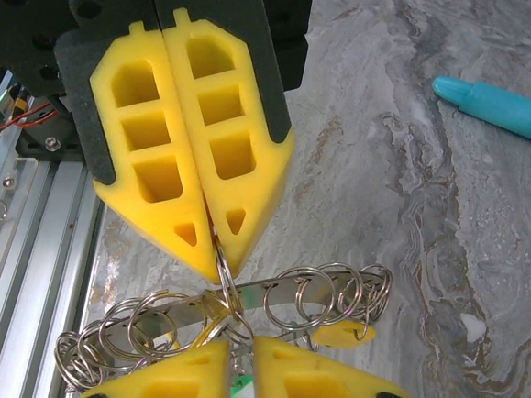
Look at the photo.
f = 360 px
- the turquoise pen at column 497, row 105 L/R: right
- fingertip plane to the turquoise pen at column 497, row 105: 299 mm
